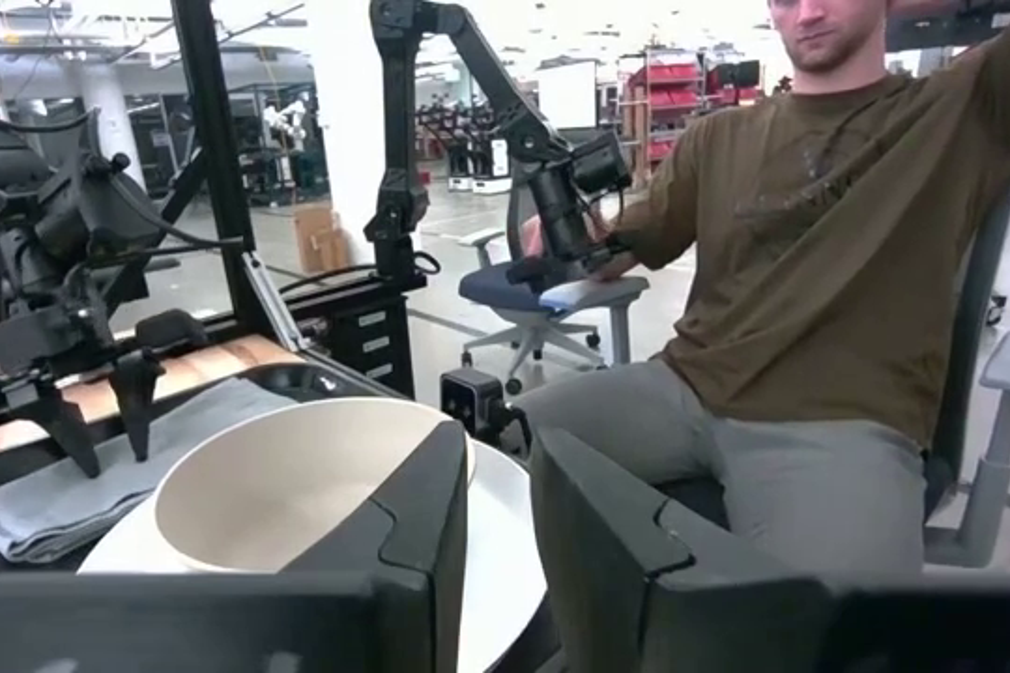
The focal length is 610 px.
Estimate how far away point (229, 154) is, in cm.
69.1
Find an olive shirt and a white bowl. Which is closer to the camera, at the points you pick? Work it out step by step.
Olive shirt: pixel (825, 193), depth ≈ 58.7 cm
White bowl: pixel (281, 475), depth ≈ 38.8 cm
Comparison: 38.8 < 58.7
Closer: white bowl
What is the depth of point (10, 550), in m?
0.371
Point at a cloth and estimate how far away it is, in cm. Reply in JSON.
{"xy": [53, 511], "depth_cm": 41.1}
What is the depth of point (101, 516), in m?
0.401
